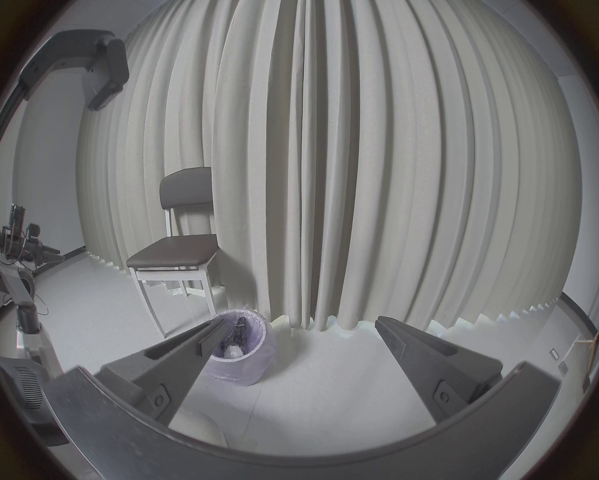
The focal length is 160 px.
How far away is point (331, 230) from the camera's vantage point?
0.591 metres

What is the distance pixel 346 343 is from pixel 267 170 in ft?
2.754

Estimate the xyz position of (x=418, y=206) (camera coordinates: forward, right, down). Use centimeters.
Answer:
(52.2, 45.0, -13.0)

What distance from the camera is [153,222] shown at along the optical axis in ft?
2.604

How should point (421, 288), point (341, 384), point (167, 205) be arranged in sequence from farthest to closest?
point (167, 205)
point (421, 288)
point (341, 384)

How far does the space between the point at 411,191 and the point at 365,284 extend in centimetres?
43.3

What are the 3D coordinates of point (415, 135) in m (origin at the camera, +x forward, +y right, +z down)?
(0.455, 0.433, -0.392)

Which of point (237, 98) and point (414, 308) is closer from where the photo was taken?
point (237, 98)

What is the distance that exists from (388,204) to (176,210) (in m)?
1.112

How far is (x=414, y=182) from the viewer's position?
1.695 feet

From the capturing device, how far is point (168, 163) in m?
0.732

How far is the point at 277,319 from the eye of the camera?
848 mm

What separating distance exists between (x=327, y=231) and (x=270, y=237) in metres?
0.235

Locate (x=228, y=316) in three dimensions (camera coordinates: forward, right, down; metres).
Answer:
(0.557, -0.273, 0.289)

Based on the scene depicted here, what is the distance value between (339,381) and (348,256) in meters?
0.519

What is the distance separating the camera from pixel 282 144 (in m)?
0.555

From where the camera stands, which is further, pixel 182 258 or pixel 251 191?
pixel 251 191

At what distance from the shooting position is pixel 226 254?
73.5 centimetres

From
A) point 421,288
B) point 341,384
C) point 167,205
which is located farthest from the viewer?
point 167,205

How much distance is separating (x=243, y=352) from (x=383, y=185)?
2.644 ft

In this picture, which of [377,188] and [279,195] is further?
[279,195]

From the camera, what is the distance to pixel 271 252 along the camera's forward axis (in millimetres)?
689

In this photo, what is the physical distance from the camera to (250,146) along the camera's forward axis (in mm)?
599
